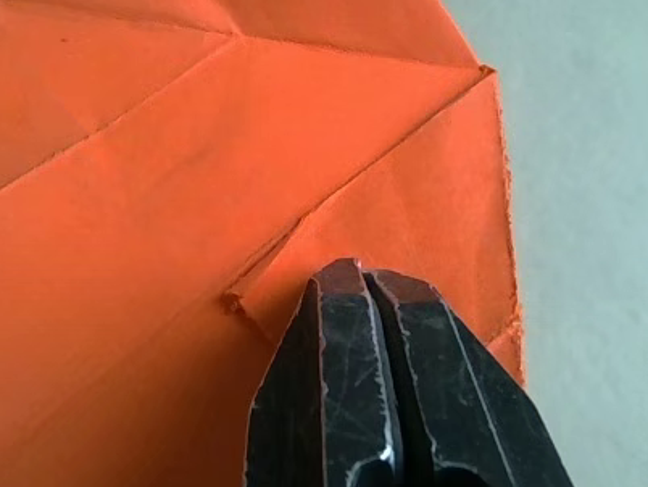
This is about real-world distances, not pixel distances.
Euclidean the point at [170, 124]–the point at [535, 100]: 7.2 cm.
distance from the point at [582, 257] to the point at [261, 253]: 5.6 cm.
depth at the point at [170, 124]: 11.8 cm.
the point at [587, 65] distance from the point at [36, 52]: 11.2 cm.
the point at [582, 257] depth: 11.2 cm.
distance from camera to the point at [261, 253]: 10.8 cm.
